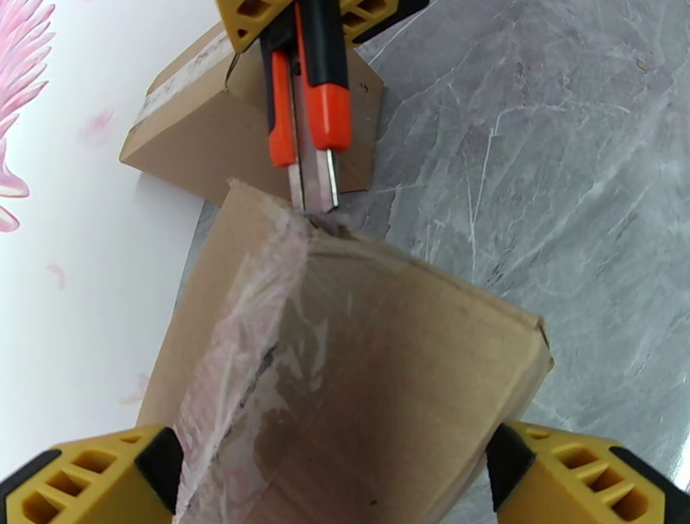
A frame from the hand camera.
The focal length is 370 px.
Judging by eye, the utility knife at [315, 103] is 9.9 centimeters from the camera.
Measured from the camera, the spot at [393, 178] is 30.7 centimeters away.
Looking through the camera, the spot at [56, 121] is about 32.2 centimeters away.
Along the camera's viewing axis, the spot at [629, 230] is 17.4 centimeters out.
The z-distance from the camera to the spot at [91, 148] is 37.1 centimeters.
